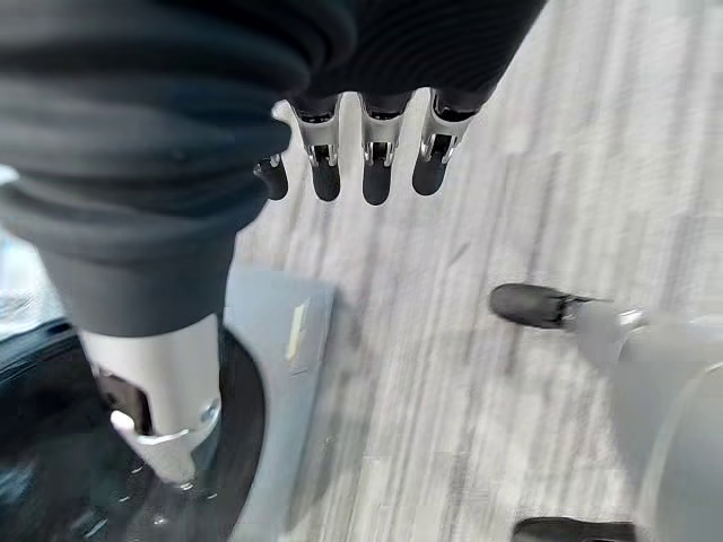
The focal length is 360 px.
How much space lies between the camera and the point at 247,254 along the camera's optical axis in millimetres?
808

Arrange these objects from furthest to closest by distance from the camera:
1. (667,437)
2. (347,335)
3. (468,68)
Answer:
(347,335) → (667,437) → (468,68)

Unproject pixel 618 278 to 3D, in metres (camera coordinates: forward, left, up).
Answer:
(0.540, -0.415, 0.014)

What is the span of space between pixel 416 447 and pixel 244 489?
311 mm

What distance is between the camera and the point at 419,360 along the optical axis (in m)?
0.65

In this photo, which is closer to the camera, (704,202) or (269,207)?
(704,202)

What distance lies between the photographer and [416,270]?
25.89 inches

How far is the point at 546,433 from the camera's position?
0.57 m

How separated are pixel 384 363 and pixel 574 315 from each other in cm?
31.7

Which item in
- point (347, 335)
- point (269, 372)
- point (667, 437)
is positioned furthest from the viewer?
point (347, 335)

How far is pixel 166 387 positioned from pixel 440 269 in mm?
616

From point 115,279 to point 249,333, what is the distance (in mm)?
402

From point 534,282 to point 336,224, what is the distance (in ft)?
1.23

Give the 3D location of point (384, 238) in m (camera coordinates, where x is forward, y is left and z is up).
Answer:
(0.681, -0.078, 0.094)

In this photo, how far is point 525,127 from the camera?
1.983 ft

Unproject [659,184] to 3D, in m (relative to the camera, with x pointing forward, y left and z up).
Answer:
(0.531, -0.471, 0.154)

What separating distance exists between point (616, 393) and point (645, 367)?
3.7 cm

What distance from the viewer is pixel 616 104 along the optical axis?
1.829 feet

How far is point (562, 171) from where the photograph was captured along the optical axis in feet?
1.90

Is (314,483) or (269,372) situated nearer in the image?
(269,372)

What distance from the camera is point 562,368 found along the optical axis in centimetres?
56.3

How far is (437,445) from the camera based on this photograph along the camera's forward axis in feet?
2.07

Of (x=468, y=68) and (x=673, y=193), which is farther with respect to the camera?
(x=673, y=193)
